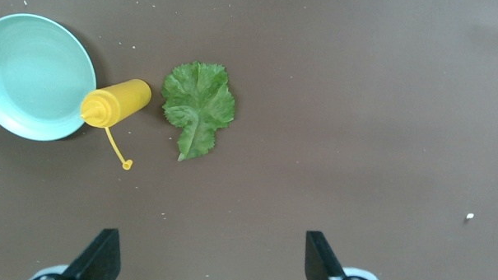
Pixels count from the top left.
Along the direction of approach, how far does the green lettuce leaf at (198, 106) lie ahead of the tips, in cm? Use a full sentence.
The forward offset of the green lettuce leaf at (198, 106) from the gripper's fingertips along the gripper's axis is 35.8 cm.
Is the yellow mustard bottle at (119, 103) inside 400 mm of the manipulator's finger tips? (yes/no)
Yes.
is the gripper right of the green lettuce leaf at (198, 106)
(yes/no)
Yes.
